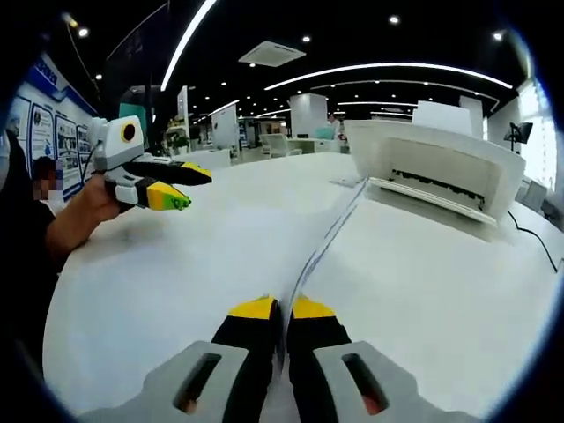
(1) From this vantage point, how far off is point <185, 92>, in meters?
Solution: It's about 2.610 m away.
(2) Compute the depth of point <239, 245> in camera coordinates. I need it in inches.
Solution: The camera is 7.7 in from point <239, 245>.
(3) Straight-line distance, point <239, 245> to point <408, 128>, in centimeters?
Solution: They're about 34.1 cm apart.
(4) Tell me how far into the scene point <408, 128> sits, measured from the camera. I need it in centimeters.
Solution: Estimated at 25.2 cm.
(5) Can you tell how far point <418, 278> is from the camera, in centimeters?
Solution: Approximately 12.6 cm.
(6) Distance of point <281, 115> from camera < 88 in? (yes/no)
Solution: no
